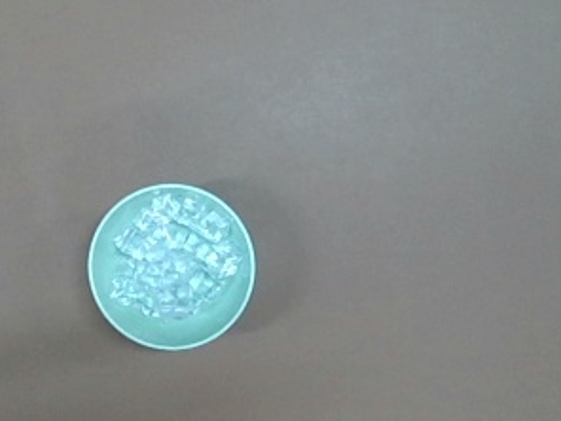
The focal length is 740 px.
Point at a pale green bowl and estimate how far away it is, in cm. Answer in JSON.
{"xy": [211, 321], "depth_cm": 60.6}
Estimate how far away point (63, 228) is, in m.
0.64
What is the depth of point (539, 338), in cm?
63.2
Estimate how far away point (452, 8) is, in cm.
60.5
